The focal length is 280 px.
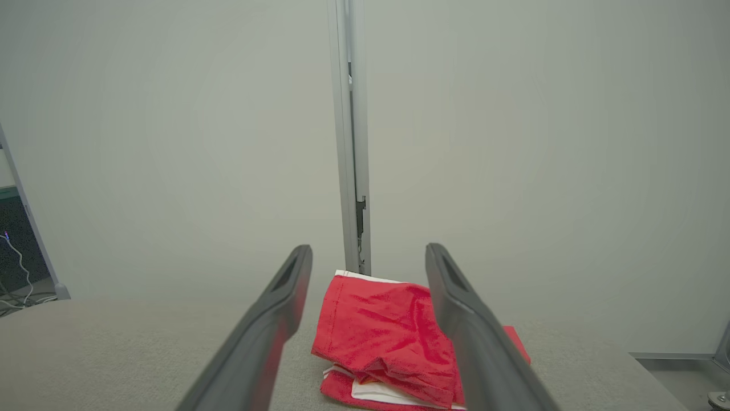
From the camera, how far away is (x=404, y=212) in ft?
2.359

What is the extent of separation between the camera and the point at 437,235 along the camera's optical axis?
72.0 centimetres

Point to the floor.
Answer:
(17, 297)

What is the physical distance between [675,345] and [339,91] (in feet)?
3.629

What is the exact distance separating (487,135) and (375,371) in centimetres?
58.1

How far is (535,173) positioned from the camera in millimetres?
655

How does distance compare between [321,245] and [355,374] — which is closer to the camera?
[355,374]

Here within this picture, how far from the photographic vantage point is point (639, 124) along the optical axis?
600mm

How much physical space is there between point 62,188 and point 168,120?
0.440m

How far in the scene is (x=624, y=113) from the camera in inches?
23.60

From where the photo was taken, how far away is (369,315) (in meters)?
0.334

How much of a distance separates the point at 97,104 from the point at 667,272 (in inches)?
60.92

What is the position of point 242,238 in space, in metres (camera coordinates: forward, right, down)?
(0.779, -0.342, 0.032)

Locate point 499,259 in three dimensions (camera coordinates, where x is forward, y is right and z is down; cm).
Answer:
(71.6, 34.3, 8.2)

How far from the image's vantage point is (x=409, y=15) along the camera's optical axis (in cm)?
61.0

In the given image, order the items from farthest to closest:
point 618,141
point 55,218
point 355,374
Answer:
1. point 55,218
2. point 618,141
3. point 355,374

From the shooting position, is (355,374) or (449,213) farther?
(449,213)

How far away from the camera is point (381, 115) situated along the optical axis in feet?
2.194
